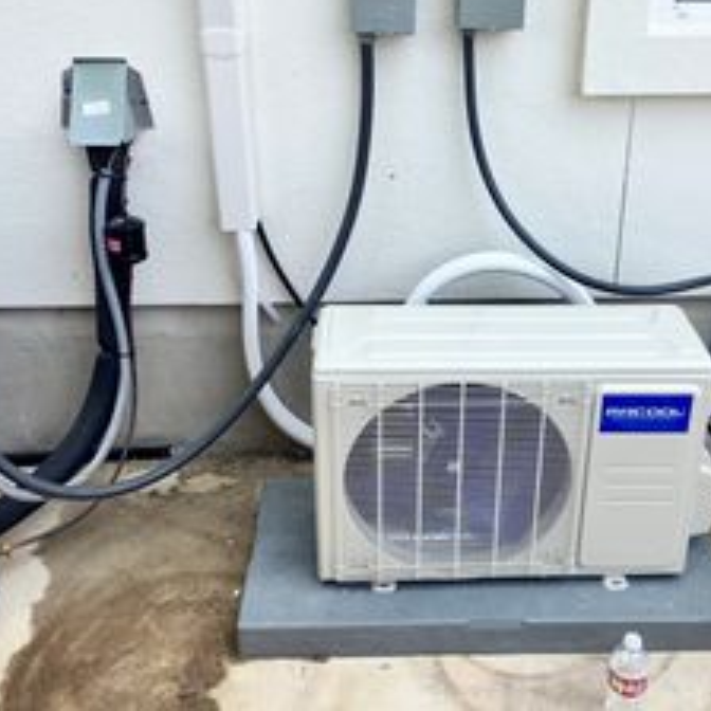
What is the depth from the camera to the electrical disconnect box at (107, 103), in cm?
186.2
